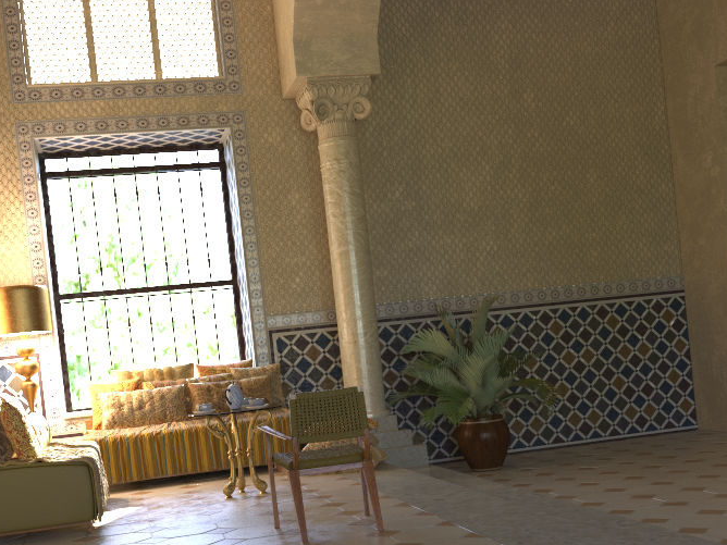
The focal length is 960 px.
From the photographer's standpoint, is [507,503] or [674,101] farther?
[674,101]

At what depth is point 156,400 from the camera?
42.5ft

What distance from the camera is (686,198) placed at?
52.1 ft

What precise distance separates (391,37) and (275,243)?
12.0 feet

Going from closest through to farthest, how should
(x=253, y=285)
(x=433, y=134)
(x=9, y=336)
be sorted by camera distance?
(x=9, y=336) < (x=253, y=285) < (x=433, y=134)

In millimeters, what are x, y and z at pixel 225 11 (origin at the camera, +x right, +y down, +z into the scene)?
(-2037, -3822, 14590)

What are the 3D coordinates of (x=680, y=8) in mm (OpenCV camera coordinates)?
(4934, -4087, 15797)

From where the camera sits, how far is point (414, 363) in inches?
548

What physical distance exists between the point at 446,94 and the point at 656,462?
6.44 metres

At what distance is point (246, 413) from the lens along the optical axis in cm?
1320

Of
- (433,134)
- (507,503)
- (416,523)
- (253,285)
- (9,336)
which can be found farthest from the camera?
(433,134)

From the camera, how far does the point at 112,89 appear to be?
14037 millimetres

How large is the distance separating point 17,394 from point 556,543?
9.02 m

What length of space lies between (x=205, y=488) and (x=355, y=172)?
5014mm

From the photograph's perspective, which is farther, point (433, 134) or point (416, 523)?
point (433, 134)

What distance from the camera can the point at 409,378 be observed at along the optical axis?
1472 centimetres

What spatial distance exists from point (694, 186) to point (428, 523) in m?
9.68

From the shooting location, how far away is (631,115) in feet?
52.9

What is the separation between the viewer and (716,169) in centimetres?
1510

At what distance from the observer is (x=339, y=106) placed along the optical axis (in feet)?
45.7

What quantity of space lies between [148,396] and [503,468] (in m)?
5.07

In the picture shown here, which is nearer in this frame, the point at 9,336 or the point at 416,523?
the point at 416,523

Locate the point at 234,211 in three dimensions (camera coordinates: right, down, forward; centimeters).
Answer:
(-197, -92, 1479)
